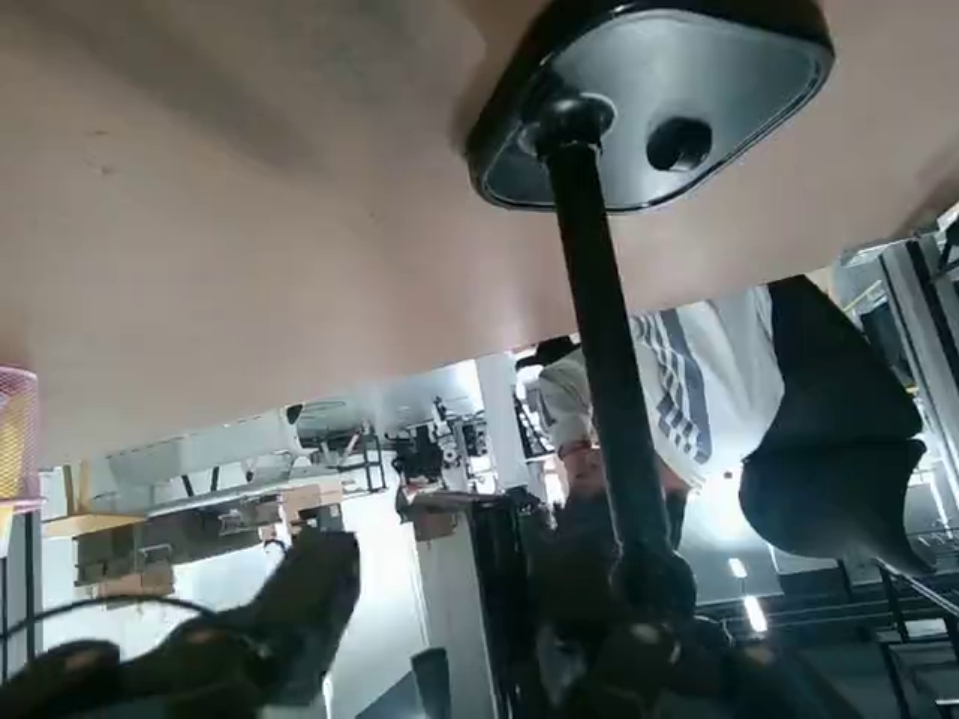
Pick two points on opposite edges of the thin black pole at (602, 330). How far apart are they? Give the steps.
True span ≈ 14.9 cm
Endpoints: (566, 144), (644, 547)
Span in the image = √((644 - 566)² + (547 - 144)²) = 410 px
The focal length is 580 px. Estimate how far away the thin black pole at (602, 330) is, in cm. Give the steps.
Depth = focal length × true span / span in the image = 580 × 14.9 / 410 = 21.1 cm
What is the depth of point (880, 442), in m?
0.80
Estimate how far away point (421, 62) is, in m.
0.20
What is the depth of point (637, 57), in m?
0.19
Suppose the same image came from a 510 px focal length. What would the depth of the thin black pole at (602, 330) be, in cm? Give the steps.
Depth = focal length × true span / span in the image = 510 × 14.9 / 410 = 18.5 cm
